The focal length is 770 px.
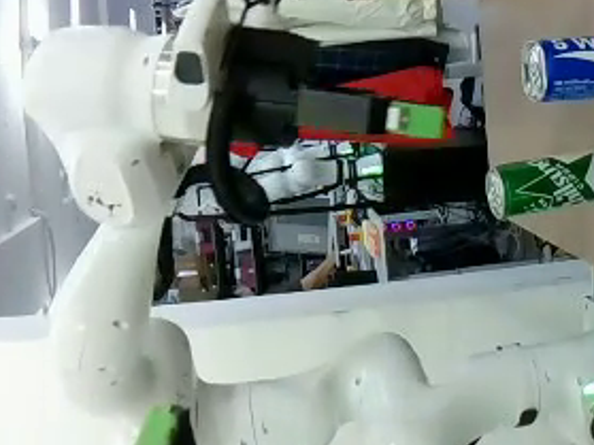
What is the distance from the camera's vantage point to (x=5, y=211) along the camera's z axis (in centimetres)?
396.2

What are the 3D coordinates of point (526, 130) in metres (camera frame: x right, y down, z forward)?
(0.300, -0.119, 0.970)

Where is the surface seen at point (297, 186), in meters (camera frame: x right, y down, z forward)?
(-0.002, -0.154, 3.295)

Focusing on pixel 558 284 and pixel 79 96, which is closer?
pixel 79 96

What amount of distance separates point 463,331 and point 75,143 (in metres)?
1.659

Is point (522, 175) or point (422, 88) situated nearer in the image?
point (522, 175)

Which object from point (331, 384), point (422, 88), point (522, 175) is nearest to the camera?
point (522, 175)

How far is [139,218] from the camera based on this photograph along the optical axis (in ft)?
2.086

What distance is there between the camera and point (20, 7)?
4212 mm

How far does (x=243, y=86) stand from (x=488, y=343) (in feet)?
5.561

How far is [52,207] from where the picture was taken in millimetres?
4880

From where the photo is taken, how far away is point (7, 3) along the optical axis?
3969 mm

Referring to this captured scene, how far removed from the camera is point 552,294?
6.939 ft

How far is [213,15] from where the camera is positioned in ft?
1.791

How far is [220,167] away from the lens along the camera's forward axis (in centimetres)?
58.2

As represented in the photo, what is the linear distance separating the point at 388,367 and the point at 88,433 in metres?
1.346

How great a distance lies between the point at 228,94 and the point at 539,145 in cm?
50.8

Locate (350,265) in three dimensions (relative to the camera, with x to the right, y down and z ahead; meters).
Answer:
(0.253, 0.206, 3.693)

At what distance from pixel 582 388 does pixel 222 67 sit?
0.685 metres

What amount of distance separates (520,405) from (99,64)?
0.716m

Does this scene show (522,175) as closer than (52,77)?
No

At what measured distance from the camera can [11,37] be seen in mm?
4076

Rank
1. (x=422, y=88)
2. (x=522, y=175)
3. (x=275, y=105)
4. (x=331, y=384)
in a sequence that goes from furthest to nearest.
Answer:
(x=422, y=88) > (x=331, y=384) > (x=522, y=175) > (x=275, y=105)
